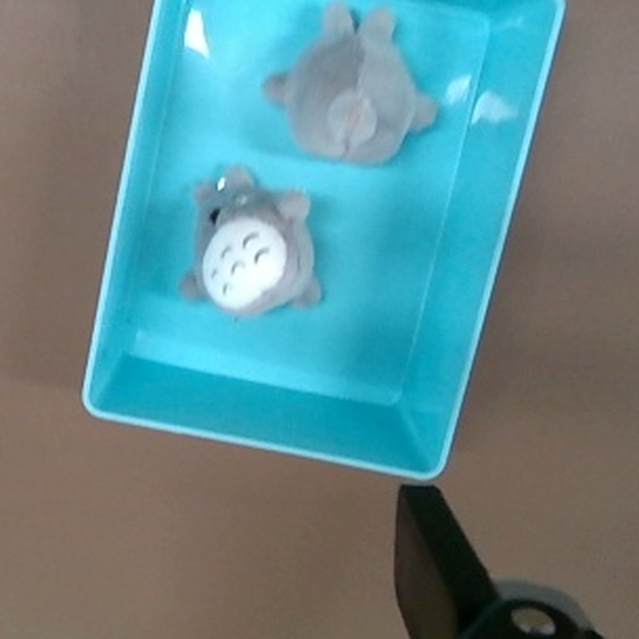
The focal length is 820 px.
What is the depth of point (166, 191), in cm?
60.5
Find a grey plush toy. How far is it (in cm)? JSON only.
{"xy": [353, 101], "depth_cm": 50.0}
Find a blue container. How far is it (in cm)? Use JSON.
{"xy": [353, 378], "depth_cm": 62.5}
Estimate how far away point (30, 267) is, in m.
0.615
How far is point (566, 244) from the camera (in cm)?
60.5
